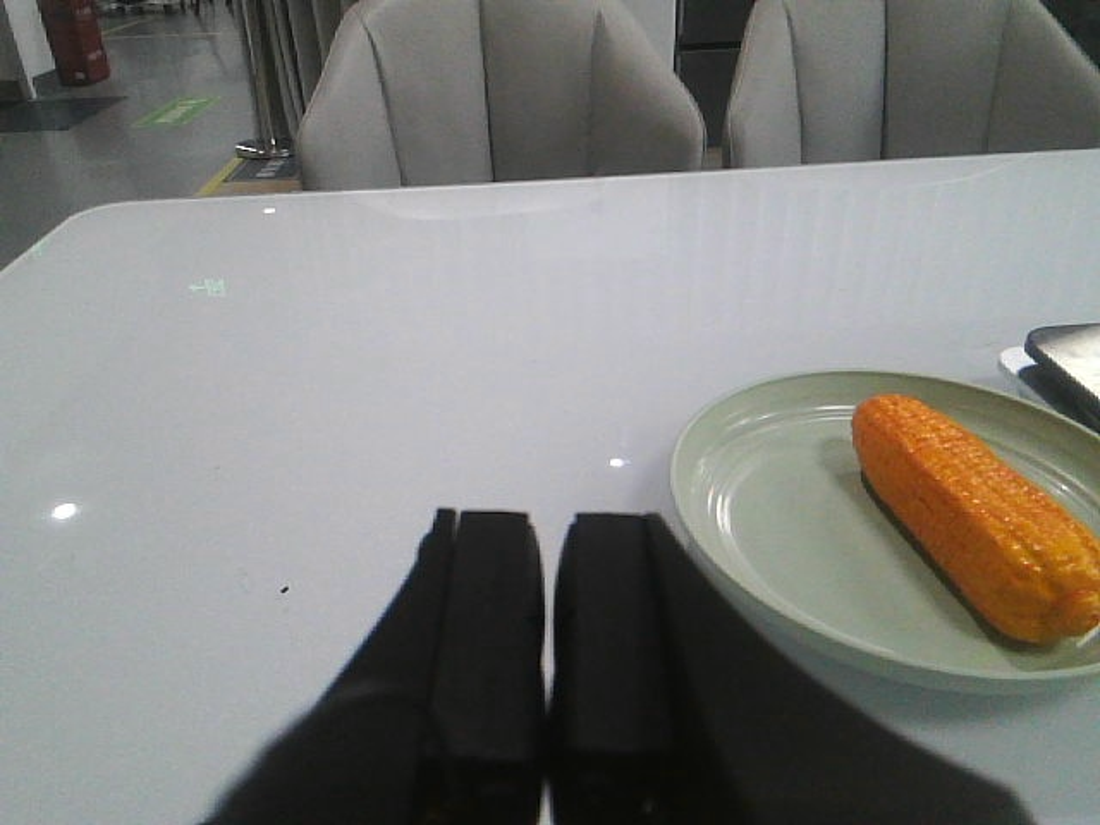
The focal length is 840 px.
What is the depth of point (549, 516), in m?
0.382
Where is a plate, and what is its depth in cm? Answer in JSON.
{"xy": [793, 540], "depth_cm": 35.1}
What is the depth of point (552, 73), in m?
1.071
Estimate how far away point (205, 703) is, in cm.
30.1
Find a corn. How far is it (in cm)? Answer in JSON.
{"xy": [1021, 559], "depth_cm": 28.9}
